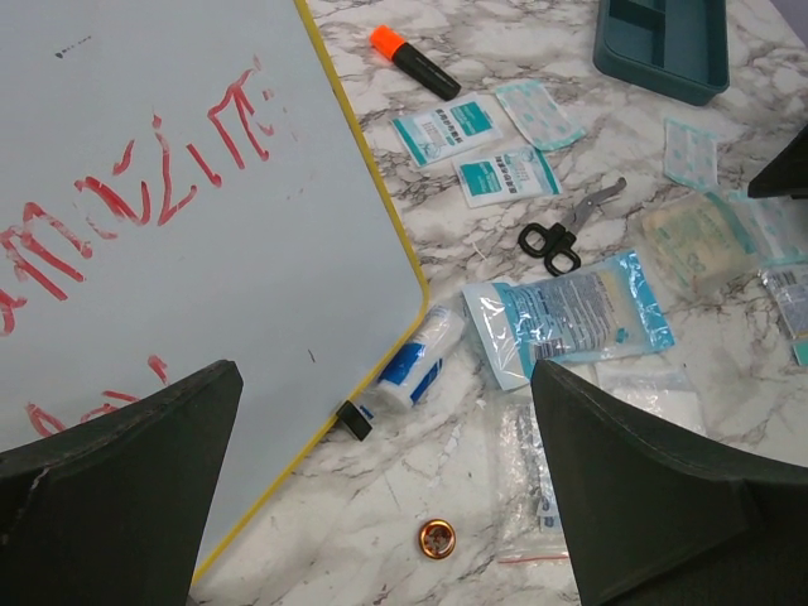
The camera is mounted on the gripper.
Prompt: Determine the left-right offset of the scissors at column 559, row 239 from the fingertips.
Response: right 14.7 cm

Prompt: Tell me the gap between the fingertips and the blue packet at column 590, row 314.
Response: 31.0 cm

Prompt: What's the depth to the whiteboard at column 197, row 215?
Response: 23.4 cm

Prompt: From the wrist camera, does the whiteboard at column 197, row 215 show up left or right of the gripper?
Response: left

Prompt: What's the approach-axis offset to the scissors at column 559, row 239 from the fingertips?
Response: 26.2 cm

